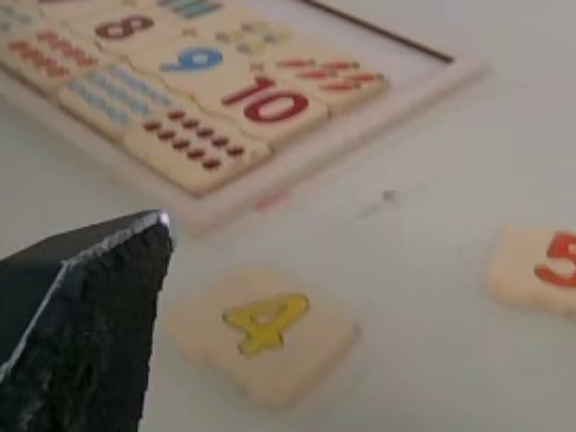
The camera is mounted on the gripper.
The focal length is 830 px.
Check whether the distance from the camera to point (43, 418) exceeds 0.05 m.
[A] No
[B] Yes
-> B
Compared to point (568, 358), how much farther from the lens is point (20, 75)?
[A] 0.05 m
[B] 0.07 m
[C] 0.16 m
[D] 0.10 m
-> D
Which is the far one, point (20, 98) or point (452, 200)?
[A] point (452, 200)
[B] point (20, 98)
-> B
